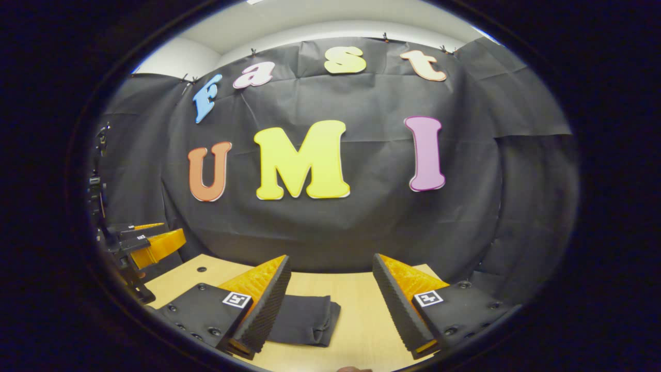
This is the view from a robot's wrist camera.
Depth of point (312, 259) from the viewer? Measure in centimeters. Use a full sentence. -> Measured from the camera, point (312, 259) is 63 cm away.
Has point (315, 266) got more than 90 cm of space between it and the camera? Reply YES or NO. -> NO
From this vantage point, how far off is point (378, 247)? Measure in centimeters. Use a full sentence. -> From the lens, point (378, 247) is about 62 cm away.
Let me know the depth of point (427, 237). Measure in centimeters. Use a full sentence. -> The depth of point (427, 237) is 60 cm.
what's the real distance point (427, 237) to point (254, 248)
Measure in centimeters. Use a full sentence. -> The 3D distance between point (427, 237) and point (254, 248) comes to 76 cm.
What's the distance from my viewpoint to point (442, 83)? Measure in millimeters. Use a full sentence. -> In camera coordinates, point (442, 83) has a depth of 495 mm.
